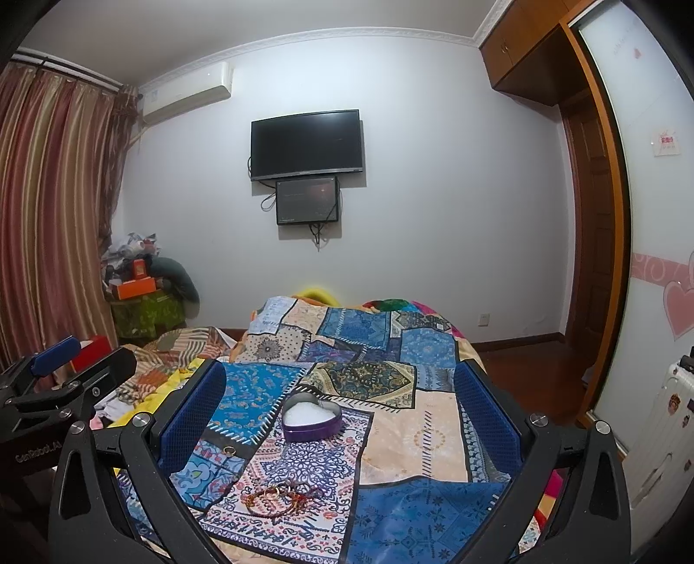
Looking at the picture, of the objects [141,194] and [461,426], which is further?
[141,194]

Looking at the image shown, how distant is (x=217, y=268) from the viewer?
5.813 feet

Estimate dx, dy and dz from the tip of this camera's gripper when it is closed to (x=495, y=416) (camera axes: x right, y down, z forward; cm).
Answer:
(5.6, 1.0, -5.3)

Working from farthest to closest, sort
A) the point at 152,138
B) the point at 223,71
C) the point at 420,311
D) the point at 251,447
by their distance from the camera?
the point at 152,138 → the point at 223,71 → the point at 420,311 → the point at 251,447

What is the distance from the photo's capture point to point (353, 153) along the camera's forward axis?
1.503m

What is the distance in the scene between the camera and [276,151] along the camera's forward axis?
1.522 metres

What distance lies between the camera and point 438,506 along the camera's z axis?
0.695 ft

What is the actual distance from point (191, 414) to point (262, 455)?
328mm

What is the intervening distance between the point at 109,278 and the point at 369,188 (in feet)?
6.276

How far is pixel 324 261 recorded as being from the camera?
1721mm

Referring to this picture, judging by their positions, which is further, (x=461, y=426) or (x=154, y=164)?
(x=154, y=164)

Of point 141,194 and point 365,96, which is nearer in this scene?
point 365,96

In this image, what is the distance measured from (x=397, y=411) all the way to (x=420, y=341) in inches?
18.28

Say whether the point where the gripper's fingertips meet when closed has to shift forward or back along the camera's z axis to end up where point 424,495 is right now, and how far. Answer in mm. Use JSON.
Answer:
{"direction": "forward", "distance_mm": 95}

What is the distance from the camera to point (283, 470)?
0.288m

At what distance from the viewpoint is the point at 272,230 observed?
1.699 m

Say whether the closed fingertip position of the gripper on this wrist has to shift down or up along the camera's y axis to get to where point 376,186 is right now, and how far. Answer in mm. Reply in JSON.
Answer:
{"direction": "up", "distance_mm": 672}

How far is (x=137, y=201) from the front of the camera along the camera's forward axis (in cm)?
170.6

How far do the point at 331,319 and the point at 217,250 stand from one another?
1159mm

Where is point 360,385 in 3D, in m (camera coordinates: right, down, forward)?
(0.046, 0.203, 0.526)

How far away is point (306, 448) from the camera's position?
344 mm

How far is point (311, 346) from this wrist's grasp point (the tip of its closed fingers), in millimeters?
748

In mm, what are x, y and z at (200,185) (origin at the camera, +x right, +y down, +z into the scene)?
(-1004, -739, 1662)

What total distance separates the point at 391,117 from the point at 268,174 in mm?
894

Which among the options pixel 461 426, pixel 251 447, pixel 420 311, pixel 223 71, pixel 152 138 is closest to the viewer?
pixel 251 447

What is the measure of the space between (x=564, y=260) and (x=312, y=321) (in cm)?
202.8

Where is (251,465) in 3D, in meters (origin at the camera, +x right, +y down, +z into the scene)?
(-0.124, 0.254, 0.306)
